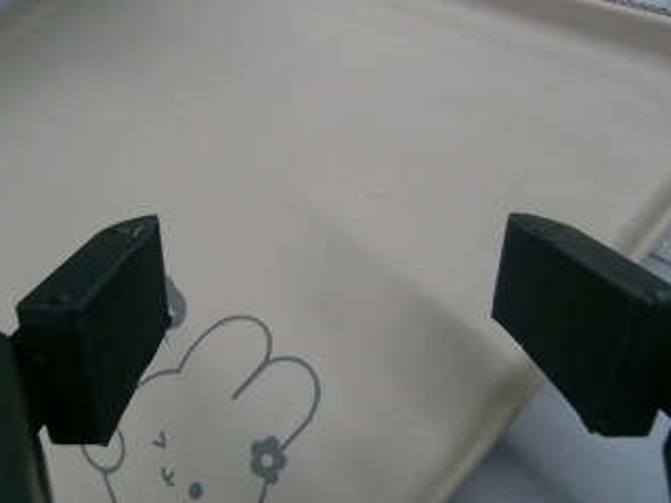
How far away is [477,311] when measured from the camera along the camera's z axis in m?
0.135

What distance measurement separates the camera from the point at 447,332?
0.134 metres

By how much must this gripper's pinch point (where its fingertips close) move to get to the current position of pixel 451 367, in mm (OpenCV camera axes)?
(32, 26, 17)

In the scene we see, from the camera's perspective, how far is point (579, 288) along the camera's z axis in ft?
0.259

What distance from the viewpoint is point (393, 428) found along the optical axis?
125 millimetres

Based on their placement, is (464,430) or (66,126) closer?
(464,430)

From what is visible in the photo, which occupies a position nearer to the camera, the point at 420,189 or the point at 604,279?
the point at 604,279

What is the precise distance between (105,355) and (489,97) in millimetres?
154

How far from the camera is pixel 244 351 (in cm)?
14.6

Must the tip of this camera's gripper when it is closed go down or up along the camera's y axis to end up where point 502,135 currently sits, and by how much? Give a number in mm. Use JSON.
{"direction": "up", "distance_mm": 47}

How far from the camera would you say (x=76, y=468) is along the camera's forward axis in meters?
0.141

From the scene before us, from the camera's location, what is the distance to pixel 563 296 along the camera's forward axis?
0.083 meters

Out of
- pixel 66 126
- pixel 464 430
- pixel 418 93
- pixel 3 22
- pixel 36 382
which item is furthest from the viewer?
pixel 3 22

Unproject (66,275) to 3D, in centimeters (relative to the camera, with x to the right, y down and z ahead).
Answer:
(-4.5, 0.4, 7.3)

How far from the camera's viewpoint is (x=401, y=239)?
15.2 centimetres

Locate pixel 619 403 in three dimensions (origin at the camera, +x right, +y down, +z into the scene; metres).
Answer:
(0.044, 0.024, 0.074)

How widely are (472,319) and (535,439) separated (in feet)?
0.111

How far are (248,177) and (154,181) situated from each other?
0.045 m

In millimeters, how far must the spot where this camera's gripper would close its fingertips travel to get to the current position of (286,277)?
46

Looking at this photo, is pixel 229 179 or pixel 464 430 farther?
pixel 229 179

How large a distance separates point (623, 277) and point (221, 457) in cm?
11.3

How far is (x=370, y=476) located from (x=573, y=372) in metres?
0.064

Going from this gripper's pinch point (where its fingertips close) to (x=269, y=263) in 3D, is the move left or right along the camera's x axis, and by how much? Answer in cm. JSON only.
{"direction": "left", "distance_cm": 2.3}

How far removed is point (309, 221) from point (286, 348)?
0.047 m

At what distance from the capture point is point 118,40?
25.2cm

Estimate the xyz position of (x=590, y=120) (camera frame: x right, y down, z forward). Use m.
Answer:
(0.083, -0.043, 0.156)

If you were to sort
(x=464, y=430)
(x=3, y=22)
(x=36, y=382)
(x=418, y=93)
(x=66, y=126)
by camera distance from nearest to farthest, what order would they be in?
(x=36, y=382), (x=464, y=430), (x=418, y=93), (x=66, y=126), (x=3, y=22)
